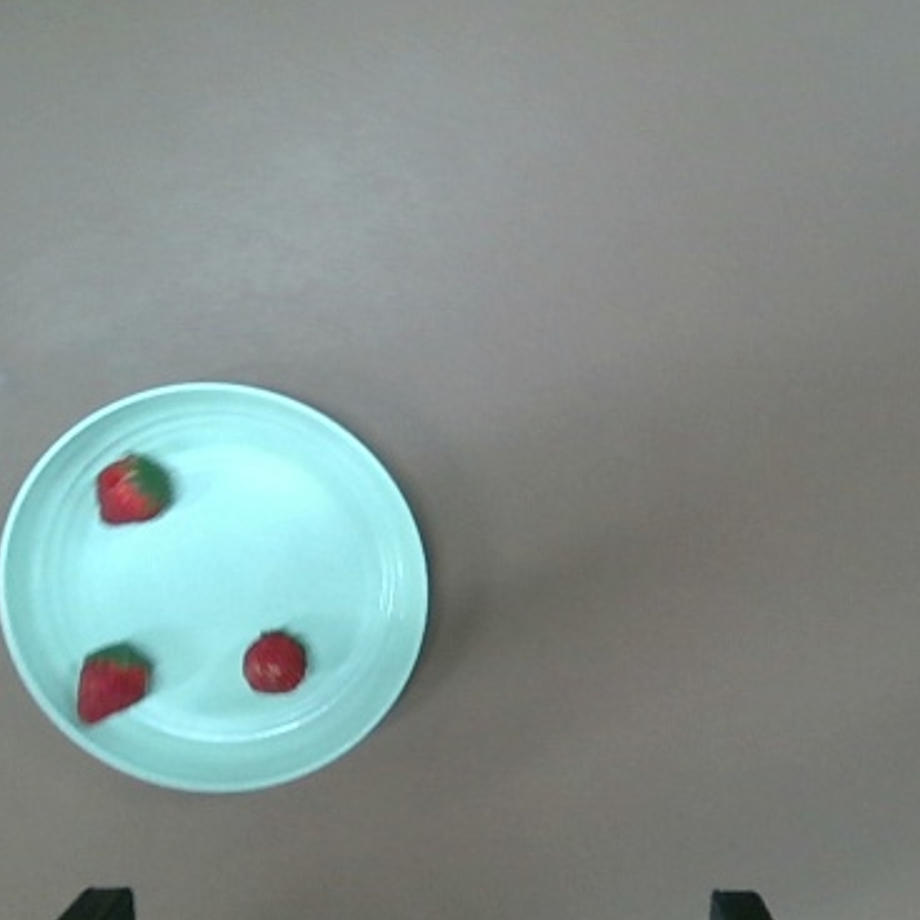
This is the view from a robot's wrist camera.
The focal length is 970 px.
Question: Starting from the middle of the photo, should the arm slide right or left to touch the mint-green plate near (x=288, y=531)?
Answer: left

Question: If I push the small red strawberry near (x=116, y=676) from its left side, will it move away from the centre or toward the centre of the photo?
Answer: toward the centre

